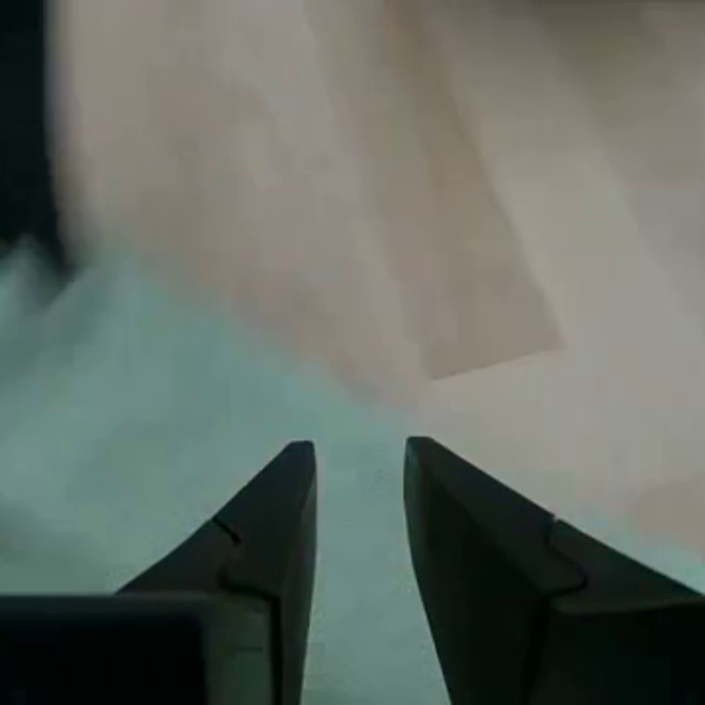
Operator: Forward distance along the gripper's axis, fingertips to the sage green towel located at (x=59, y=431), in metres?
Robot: About 0.09 m.
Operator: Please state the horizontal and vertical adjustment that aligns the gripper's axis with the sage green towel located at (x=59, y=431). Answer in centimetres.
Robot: Left 9 cm; down 4 cm.
